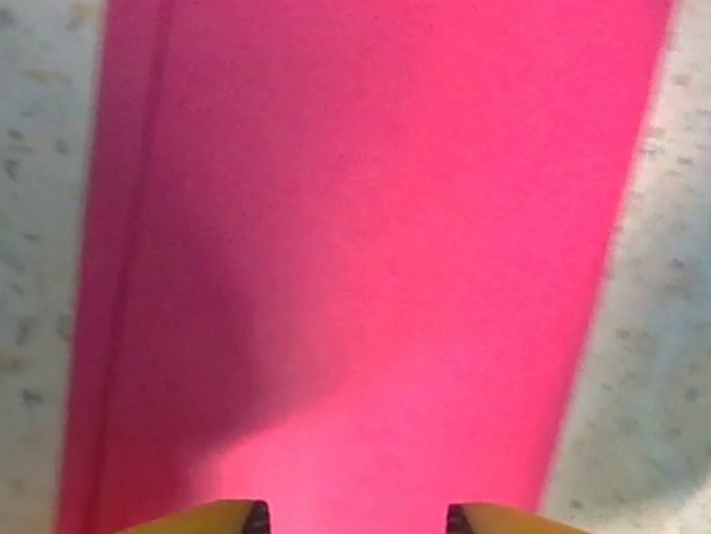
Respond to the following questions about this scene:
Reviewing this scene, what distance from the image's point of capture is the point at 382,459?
0.409 feet

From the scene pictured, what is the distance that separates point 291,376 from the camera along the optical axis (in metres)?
0.107

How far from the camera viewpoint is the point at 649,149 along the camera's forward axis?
0.486 feet

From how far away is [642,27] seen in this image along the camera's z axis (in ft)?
0.442

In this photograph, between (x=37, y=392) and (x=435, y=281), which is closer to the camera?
(x=37, y=392)

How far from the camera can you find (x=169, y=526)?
0.081 metres

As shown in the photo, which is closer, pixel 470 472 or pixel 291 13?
pixel 291 13

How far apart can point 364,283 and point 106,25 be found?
1.96 inches

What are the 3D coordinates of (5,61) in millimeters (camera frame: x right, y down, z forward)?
(-32, -19, 71)

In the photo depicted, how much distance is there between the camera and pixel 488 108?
115 millimetres

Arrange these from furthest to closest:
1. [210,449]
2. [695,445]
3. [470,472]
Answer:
[695,445]
[470,472]
[210,449]

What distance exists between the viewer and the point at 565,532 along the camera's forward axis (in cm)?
8.0

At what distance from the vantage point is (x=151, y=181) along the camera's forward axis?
0.275 ft

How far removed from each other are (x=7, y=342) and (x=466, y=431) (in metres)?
0.082

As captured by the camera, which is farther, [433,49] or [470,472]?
[470,472]

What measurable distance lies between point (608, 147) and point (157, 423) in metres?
0.091

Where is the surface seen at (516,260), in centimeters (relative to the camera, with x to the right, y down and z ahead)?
(2.7, -0.1, 13.2)

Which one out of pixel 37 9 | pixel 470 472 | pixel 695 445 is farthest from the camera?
pixel 695 445

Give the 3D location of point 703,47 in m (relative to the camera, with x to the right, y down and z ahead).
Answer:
(0.067, -0.042, 0.150)

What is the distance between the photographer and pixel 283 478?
0.365 feet

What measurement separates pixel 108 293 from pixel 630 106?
0.099 metres

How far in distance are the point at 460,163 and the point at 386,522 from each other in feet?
0.196

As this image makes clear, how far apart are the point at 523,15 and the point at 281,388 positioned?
6.3cm
